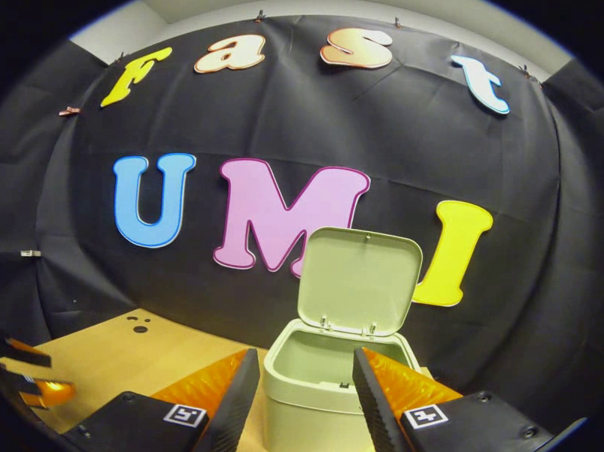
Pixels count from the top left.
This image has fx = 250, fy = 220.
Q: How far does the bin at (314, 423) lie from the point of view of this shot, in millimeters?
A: 190 millimeters.
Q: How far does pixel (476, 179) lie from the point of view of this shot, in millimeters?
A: 460 millimeters.
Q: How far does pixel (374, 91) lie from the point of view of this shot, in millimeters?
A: 489 millimeters.
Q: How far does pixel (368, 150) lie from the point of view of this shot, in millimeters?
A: 500 millimeters.
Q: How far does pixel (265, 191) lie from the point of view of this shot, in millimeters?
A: 537 millimeters.
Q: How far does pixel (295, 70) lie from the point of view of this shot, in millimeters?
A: 512 millimeters.
